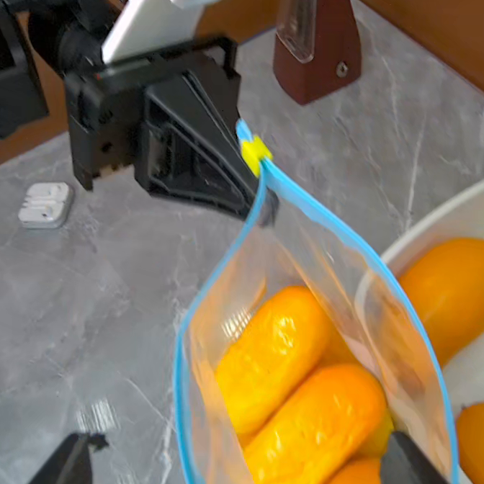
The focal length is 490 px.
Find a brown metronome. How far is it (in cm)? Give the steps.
Position in the image: (317, 61)
Opposite edges: (277, 21), (351, 4)
Span in the image = sqrt((351 - 277)**2 + (21 - 4)**2) = 76 px
Real span ~ 9.8 cm
Depth = focal length * real span / span in the image = 490 * 9.8 / 76 = 63.2 cm
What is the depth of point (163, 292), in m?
0.543
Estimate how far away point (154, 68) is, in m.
0.242
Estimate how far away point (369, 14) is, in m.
0.779
